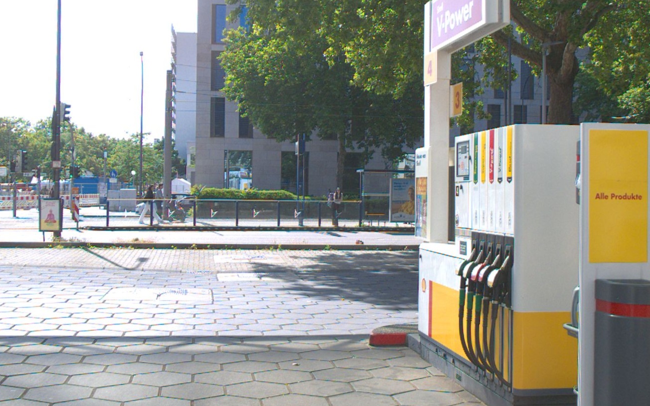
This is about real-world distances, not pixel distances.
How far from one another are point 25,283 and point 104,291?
1672 mm

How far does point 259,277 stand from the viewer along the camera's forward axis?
14.9 meters

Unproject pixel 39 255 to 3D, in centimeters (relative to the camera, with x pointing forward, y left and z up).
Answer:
(1779, 636, -112)

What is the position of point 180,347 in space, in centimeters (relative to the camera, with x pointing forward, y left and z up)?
(794, 143, -136)

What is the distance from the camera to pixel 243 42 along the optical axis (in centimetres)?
5893

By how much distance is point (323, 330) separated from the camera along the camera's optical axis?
9.06 m

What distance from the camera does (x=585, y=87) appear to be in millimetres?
62939

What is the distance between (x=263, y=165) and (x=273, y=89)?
1395 centimetres

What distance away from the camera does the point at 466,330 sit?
6387 mm

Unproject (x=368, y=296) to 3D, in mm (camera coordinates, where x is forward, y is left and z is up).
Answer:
(12304, -656, -1351)

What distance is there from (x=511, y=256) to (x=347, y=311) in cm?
523

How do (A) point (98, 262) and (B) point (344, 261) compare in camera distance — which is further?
(B) point (344, 261)

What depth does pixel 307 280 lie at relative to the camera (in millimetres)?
14726

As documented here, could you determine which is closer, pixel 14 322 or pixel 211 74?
pixel 14 322

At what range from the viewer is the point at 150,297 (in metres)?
11.5

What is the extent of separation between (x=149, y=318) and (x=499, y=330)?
536cm

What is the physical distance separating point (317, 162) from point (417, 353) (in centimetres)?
6385

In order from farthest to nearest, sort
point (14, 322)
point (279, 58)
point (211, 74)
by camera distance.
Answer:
1. point (211, 74)
2. point (279, 58)
3. point (14, 322)

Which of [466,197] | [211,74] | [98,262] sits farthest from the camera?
[211,74]

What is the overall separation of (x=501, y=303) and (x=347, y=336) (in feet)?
10.5

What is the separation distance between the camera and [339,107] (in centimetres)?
5506

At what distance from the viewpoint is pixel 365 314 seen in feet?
33.7

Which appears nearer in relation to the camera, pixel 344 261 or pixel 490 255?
pixel 490 255
